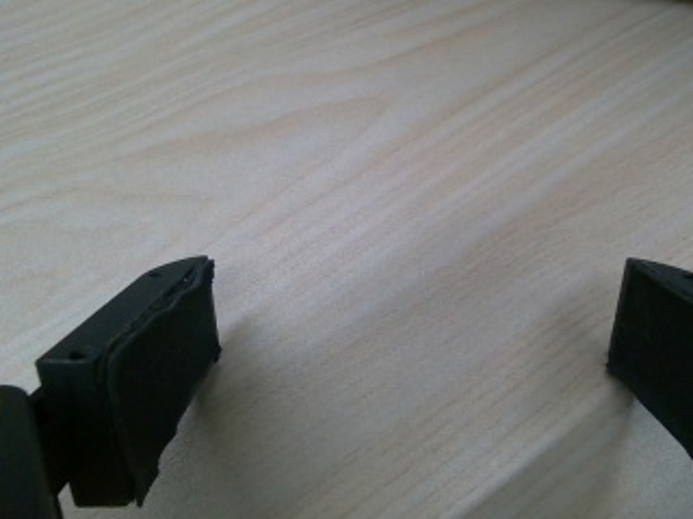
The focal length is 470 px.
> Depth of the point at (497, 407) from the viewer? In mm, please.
About 96 mm.
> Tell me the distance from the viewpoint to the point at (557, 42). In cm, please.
Depth: 14 cm.
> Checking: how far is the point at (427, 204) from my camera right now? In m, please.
Looks like 0.12 m.
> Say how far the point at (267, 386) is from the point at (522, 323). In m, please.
Looks like 0.06 m.
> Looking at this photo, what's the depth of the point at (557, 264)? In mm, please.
Somewhere near 109 mm.
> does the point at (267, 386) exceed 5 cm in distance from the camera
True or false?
True
